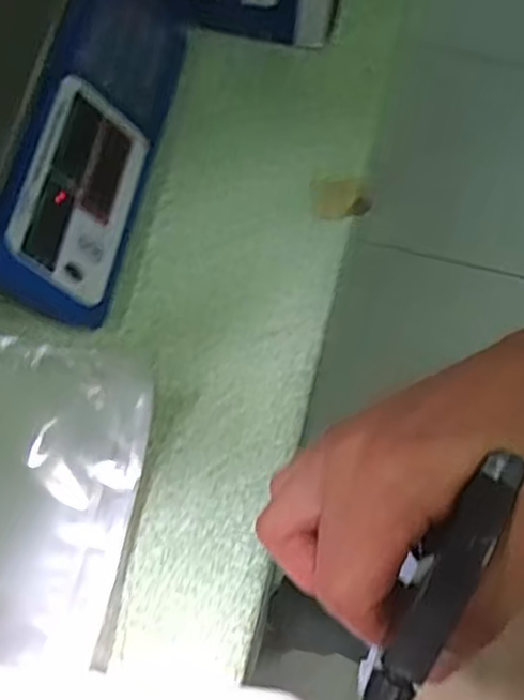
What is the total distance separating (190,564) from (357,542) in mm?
338

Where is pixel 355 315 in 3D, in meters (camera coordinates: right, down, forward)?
(0.198, -0.066, 1.732)

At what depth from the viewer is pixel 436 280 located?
5.621ft

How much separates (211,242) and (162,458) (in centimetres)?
21.8

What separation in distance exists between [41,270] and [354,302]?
118.6cm

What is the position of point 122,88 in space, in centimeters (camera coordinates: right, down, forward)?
(-12.9, -23.0, 72.8)

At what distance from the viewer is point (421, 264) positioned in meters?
1.702

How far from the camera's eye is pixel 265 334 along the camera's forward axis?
67.0 centimetres

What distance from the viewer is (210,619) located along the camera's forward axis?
21.27 inches

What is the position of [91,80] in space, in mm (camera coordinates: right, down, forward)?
(-149, -225, 689)

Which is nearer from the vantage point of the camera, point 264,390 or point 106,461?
point 106,461

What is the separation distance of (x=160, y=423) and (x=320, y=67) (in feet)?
1.354

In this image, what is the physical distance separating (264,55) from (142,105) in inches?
6.07

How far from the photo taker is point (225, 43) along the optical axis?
829 mm

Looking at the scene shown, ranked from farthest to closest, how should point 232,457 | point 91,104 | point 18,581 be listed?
point 91,104, point 232,457, point 18,581

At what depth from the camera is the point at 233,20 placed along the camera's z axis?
819mm

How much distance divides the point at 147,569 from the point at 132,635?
51 mm

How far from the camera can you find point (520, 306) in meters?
1.721

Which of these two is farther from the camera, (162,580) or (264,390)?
(264,390)

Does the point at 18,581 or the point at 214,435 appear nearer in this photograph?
the point at 18,581

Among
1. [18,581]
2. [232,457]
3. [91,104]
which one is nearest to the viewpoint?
[18,581]

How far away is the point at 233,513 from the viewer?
584mm

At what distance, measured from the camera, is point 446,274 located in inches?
67.47
